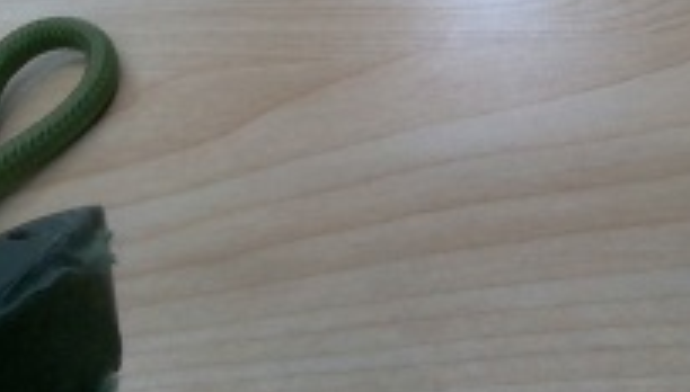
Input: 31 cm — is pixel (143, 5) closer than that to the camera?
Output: Yep
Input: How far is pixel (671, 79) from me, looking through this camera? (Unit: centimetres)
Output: 15.1
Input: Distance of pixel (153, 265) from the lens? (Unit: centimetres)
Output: 14.3
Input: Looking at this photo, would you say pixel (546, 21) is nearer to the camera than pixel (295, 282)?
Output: Nope
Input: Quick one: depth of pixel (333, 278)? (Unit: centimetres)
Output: 13.5
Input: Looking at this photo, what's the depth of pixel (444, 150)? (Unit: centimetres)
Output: 14.9
